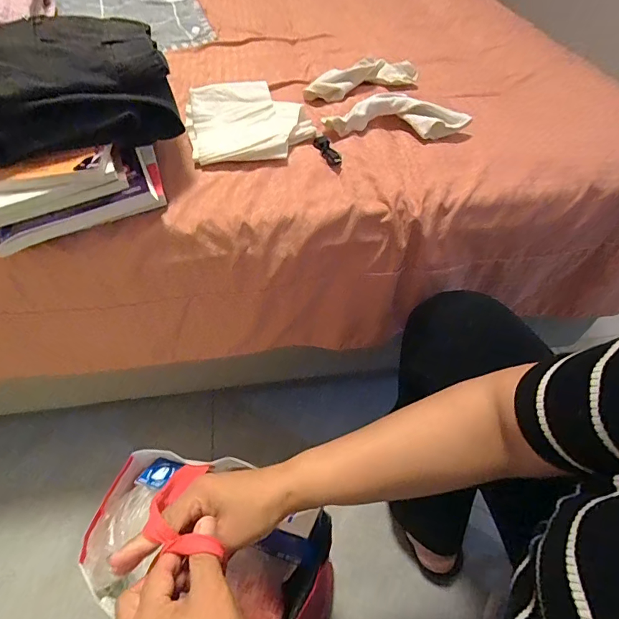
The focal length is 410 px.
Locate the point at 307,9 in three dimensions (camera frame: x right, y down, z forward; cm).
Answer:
(-0.5, -70.4, 96.1)

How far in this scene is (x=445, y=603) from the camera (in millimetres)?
651

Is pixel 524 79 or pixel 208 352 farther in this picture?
pixel 524 79

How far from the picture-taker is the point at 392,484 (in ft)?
1.158

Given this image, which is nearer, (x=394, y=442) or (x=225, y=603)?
(x=225, y=603)

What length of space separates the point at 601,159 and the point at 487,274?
19.6cm

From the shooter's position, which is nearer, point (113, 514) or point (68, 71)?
point (68, 71)

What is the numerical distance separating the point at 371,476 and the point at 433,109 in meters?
0.471

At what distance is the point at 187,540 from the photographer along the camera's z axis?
31.7 centimetres

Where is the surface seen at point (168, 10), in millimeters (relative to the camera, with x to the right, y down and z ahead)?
(-321, -680, 932)

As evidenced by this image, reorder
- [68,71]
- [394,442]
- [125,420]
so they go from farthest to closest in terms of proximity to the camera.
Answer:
[125,420]
[68,71]
[394,442]

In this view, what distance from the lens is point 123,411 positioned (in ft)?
2.753

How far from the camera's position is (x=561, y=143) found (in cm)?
55.0

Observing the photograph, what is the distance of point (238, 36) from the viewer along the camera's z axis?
2.714 feet

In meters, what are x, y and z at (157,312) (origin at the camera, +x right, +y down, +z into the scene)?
(-0.200, 0.004, 0.537)

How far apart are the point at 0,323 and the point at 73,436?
0.397 metres

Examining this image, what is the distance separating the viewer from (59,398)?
2.443 feet

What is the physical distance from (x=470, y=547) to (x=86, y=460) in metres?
0.720

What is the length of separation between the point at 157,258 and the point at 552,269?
542mm

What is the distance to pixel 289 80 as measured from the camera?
0.689 meters

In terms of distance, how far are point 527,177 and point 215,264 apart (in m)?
0.407

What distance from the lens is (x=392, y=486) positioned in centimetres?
35.3

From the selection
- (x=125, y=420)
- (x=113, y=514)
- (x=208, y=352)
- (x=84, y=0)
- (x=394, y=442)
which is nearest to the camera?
(x=394, y=442)
